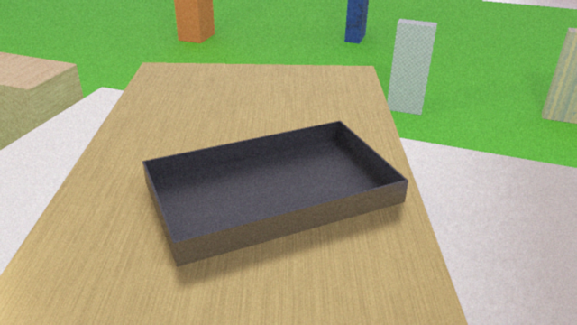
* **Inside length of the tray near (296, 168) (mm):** 244
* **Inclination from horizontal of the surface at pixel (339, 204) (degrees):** 89
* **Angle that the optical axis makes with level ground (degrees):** 32
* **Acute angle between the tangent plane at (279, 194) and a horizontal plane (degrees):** 0
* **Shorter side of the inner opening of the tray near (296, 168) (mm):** 142
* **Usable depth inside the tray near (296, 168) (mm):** 26
